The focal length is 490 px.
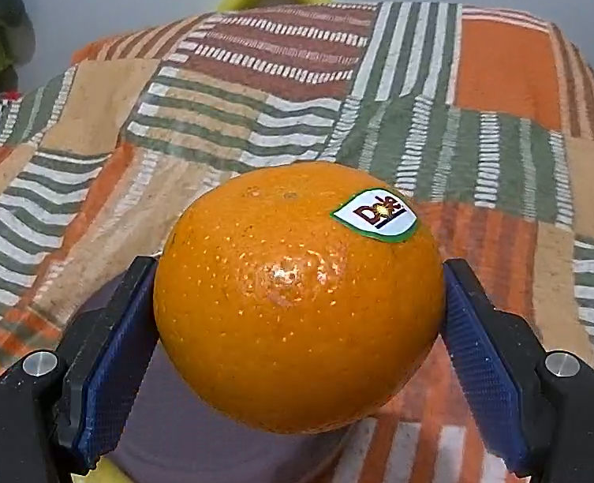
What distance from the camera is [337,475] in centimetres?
22.6

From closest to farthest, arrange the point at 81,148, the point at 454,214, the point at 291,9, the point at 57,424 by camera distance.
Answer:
the point at 57,424
the point at 454,214
the point at 81,148
the point at 291,9

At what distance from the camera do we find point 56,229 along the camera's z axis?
15.80 inches

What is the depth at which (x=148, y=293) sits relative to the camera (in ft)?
0.348

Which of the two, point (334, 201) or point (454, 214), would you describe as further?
point (454, 214)

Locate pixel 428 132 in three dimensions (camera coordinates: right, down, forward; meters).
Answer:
(0.115, -0.093, 0.408)

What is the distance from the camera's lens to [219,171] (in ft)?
1.409

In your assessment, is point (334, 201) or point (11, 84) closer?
point (334, 201)

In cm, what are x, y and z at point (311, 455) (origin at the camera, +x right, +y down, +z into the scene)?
(0.7, 10.8, 22.8)

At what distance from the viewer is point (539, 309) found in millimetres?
308

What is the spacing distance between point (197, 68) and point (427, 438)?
15.87 inches

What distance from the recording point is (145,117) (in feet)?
1.466

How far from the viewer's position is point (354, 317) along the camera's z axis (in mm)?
87

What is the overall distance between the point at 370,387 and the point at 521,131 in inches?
14.93

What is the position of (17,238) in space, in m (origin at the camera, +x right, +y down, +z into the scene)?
(-0.256, 0.008, 0.399)

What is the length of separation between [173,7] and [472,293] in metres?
1.369

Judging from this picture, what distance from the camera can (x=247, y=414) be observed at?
9.5cm

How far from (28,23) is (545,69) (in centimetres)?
156.8

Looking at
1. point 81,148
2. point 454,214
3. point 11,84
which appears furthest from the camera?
point 11,84

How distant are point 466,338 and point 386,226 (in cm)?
2.8

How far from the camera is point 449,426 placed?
23.8 cm

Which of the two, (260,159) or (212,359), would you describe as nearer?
(212,359)

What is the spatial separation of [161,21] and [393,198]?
1382 mm
